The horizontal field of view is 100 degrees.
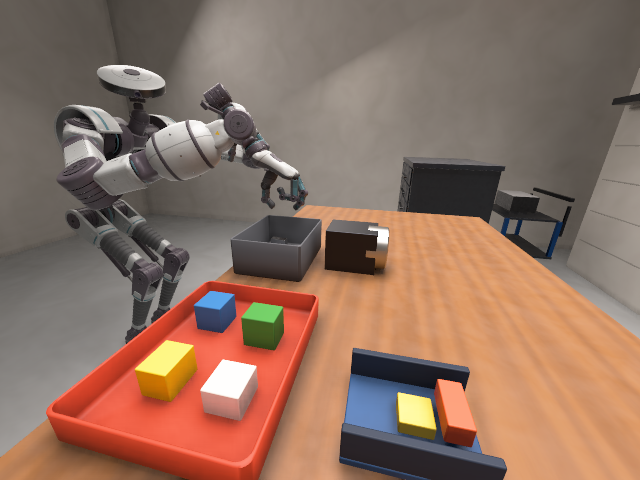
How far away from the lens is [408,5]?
270.9 cm

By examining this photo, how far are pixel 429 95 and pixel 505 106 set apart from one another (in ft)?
2.56

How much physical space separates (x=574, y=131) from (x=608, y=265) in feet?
4.79

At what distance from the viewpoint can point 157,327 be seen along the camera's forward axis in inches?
16.87

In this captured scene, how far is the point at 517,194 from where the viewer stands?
7.788ft

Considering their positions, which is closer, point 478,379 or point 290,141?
point 478,379

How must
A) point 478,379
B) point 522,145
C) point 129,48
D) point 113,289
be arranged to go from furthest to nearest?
point 129,48 → point 522,145 → point 113,289 → point 478,379

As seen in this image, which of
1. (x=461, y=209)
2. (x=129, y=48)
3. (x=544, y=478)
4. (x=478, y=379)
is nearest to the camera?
(x=544, y=478)

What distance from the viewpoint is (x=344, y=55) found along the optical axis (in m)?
2.97

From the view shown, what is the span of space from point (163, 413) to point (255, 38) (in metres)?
3.80

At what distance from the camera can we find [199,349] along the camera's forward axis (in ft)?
1.40

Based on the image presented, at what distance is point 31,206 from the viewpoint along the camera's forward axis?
2780 millimetres

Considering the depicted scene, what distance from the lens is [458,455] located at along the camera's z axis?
248 mm

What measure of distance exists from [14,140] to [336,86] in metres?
3.29

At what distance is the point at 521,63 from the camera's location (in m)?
2.67

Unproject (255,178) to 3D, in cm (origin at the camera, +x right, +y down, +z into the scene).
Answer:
(-88.3, -84.2, 367.1)

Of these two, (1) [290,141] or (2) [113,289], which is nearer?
(2) [113,289]

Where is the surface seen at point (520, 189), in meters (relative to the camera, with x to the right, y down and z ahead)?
(2.274, -0.573, 3.040)

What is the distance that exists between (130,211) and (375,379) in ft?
5.54

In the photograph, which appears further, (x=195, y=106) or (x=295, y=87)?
(x=195, y=106)

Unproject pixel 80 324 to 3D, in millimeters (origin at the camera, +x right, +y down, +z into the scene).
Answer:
(-1516, 535, 1697)

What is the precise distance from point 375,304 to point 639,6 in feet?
12.90

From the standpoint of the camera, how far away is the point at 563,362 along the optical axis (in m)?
0.42
